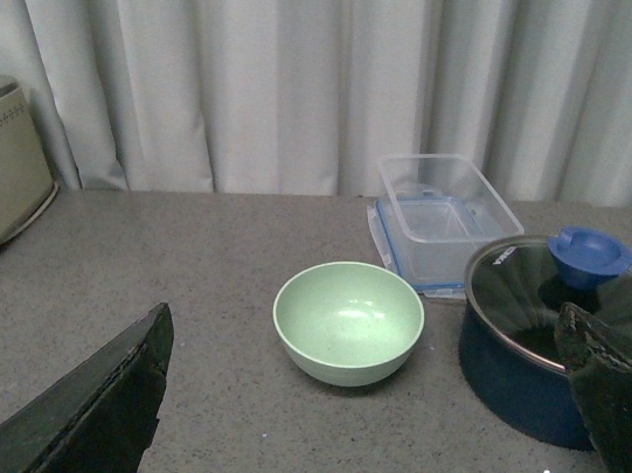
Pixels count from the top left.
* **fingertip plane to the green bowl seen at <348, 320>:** 27 cm
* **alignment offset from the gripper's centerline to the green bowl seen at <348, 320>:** right by 2 cm, then down by 26 cm
